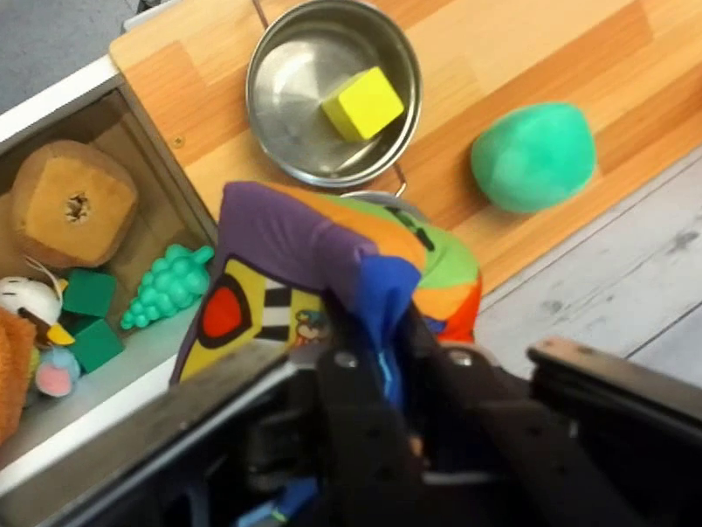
(1) How far into the scene is the square plush toy at 315,251, counting from the camera? No need to be exact.
Solution: 16cm.
(2) Please tell me the depth of point 149,97 as seen from the camera. No need to be exact.
Solution: 34cm.
(3) Assess if point 329,28 is at a larger distance from the camera than point 32,24. Write 1 for yes and 0 for no.
Solution: 0
(4) depth from camera for point 18,347
No need to be exact.
Solution: 35cm.
(5) What is the direct line distance between the square plush toy at 315,251 and point 565,277? No need to be exact.
Solution: 31cm.
(6) Checking: how far is point 565,277 from my camera right now? No need to be exact.
Solution: 43cm.
(7) distance point 18,347 and point 149,97
No need to be exact.
Solution: 16cm.
